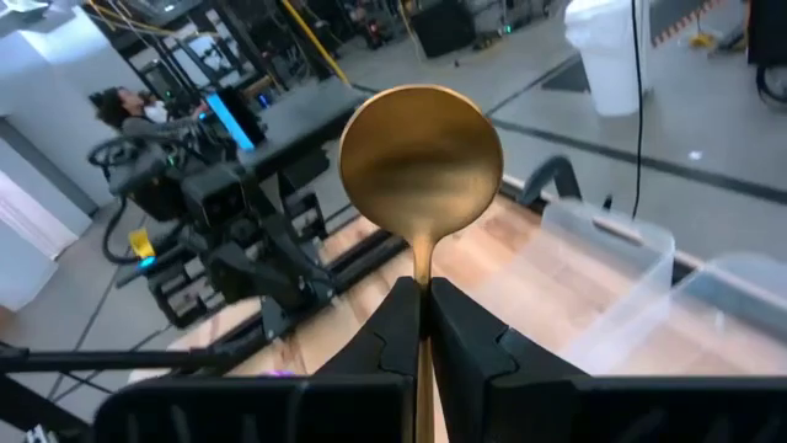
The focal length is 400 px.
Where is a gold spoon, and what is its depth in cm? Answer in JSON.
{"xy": [419, 150], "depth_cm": 10.4}
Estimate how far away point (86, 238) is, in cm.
517.7
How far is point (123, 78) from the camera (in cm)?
484.7
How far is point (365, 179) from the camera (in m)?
0.106
